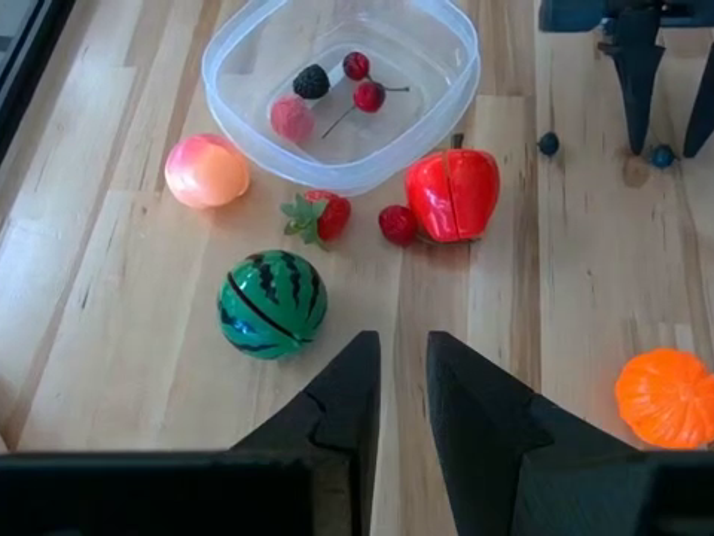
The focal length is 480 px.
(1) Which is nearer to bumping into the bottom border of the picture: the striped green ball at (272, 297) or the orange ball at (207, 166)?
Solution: The striped green ball.
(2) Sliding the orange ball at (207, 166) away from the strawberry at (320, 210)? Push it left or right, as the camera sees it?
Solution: Left.
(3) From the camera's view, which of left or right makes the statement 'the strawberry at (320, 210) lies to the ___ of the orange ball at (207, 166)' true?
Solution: Right.
